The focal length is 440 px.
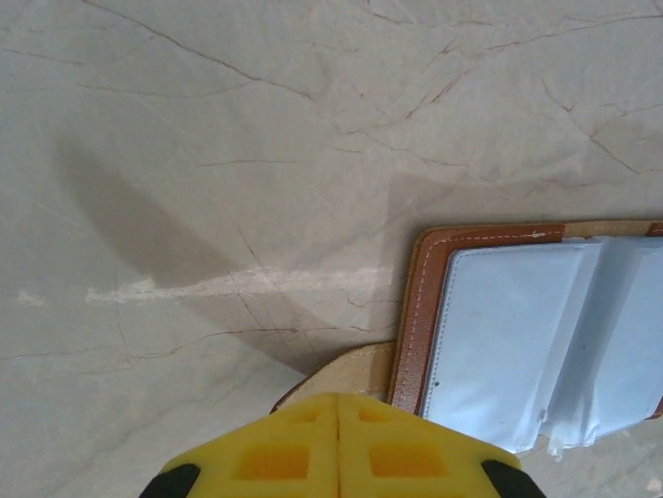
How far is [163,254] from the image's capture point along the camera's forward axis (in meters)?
0.112

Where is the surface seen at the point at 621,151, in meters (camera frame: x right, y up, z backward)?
(0.100, 0.034, -0.150)

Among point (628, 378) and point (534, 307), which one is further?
point (628, 378)

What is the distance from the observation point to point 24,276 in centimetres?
10.3

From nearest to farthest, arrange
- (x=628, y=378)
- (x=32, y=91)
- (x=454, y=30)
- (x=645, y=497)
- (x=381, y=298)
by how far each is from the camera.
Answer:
1. (x=32, y=91)
2. (x=454, y=30)
3. (x=381, y=298)
4. (x=628, y=378)
5. (x=645, y=497)

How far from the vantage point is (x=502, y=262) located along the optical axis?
0.455ft

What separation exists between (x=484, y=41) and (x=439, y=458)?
0.344 feet

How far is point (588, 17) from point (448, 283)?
8.7cm

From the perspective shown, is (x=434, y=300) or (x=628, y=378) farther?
(x=628, y=378)

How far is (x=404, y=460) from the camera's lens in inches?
2.79

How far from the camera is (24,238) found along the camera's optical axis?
10.0cm

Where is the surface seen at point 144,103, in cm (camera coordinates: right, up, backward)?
(-4.1, 3.2, -9.7)

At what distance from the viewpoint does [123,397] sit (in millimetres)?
124

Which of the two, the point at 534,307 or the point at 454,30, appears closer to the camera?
the point at 454,30

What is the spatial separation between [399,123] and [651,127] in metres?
0.098

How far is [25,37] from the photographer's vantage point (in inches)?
3.38

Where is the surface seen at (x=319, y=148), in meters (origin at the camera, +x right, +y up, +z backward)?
(-0.003, 0.026, -0.114)

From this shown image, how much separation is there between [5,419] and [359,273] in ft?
0.339

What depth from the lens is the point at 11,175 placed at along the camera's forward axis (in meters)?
0.094

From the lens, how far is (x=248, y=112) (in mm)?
105

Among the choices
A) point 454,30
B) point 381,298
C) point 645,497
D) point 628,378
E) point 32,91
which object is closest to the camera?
point 32,91

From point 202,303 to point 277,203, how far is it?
0.114ft

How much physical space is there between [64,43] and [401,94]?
0.078 meters
